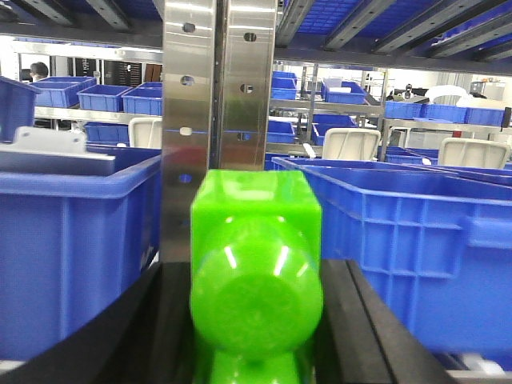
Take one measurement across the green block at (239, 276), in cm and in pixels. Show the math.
Physical size ≈ 2.8 cm
Edges: (190, 276), (320, 276)
Size in pixels = 320 − 190 = 130 px
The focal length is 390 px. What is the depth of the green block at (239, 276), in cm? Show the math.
Distance = focal length × physical size ÷ size in pixels = 390 × 2.8 ÷ 130 = 8.4 cm
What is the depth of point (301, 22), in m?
0.872
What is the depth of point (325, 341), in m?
0.086
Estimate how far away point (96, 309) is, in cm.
35.6
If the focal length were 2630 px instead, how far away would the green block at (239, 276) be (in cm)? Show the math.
Distance = focal length × physical size ÷ size in pixels = 2630 × 2.8 ÷ 130 = 56.6 cm
